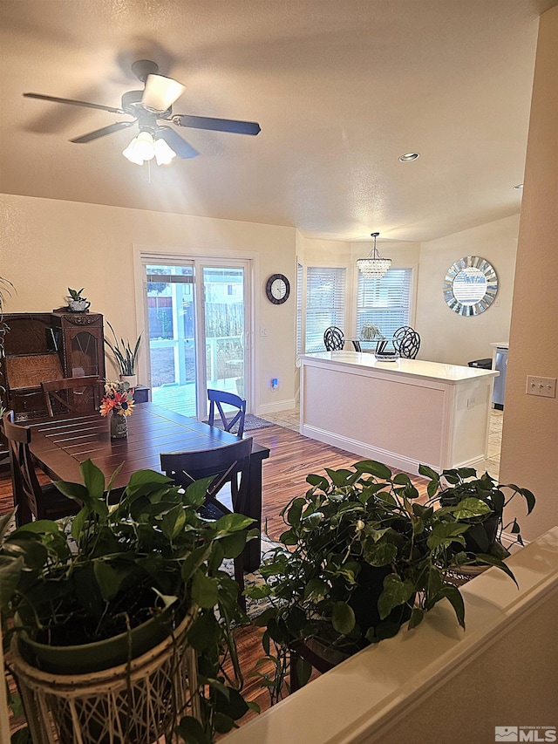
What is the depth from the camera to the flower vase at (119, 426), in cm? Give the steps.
Edges: (118, 413), (119, 440)
Physical size across the line of sight ≈ 15.3 cm
Size in pixels = √((119 − 118)² + (440 − 413)²) = 27 px
Focal length ≈ 460 px
Depth = focal length × physical size / size in pixels = 460 × 15.3 / 27 = 260.7 cm
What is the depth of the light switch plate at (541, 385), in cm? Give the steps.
Edges: (525, 385), (556, 388)
Physical size across the line of sight ≈ 15.8 cm
Size in pixels = √((556 − 525)² + (388 − 385)²) = 31 px
Depth = focal length × physical size / size in pixels = 460 × 15.8 / 31 = 234.5 cm
